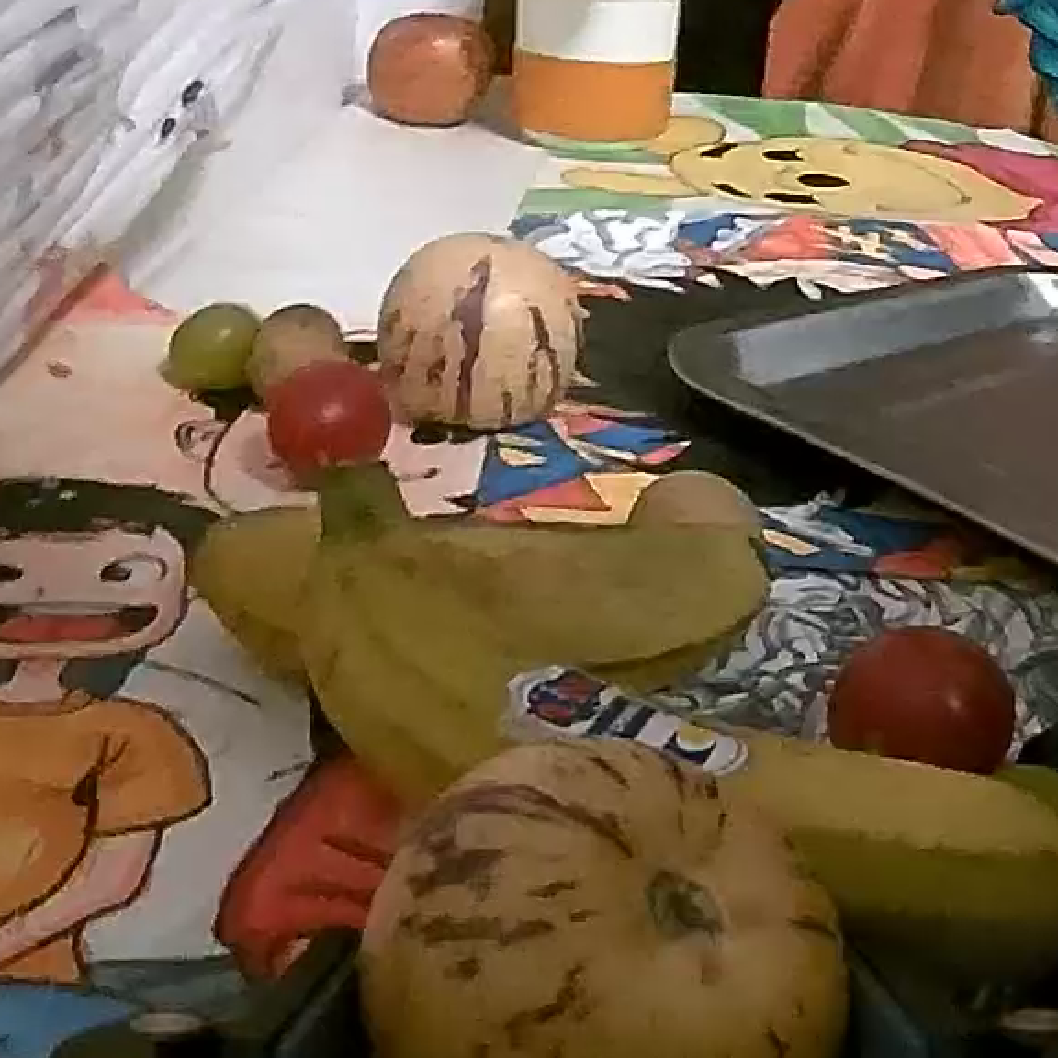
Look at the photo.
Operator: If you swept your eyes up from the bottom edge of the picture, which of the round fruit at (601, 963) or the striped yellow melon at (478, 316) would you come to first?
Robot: the round fruit
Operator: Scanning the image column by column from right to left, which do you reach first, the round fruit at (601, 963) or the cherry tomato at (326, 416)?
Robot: the round fruit
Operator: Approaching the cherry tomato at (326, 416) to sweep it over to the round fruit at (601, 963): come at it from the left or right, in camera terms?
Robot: left
